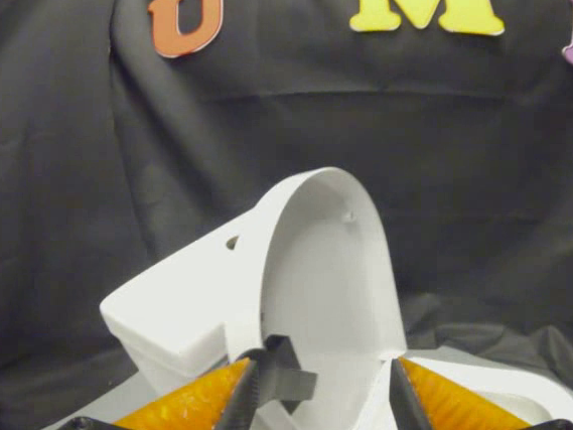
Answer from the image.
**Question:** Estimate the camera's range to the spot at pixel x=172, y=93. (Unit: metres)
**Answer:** approx. 0.979 metres

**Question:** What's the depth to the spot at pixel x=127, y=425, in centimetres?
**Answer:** approx. 7.9 centimetres

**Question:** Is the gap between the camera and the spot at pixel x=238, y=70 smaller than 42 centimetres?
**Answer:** no

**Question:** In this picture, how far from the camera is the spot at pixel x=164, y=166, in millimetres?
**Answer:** approx. 1117 millimetres

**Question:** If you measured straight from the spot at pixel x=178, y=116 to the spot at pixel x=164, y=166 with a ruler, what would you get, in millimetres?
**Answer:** approx. 224 millimetres

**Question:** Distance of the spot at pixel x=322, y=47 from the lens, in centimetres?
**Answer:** approx. 76.8 centimetres

